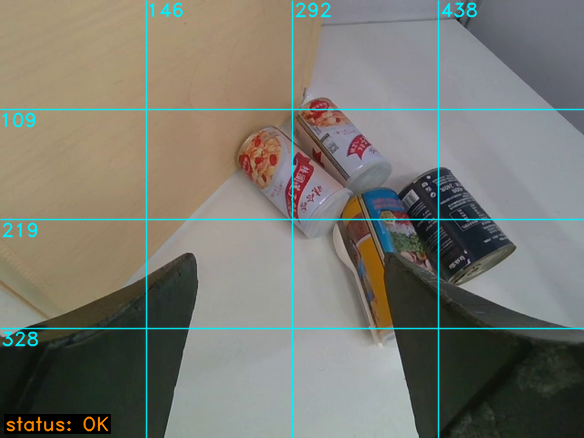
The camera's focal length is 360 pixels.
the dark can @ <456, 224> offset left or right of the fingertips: Right 16 cm.
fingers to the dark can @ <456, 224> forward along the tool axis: 14 cm.
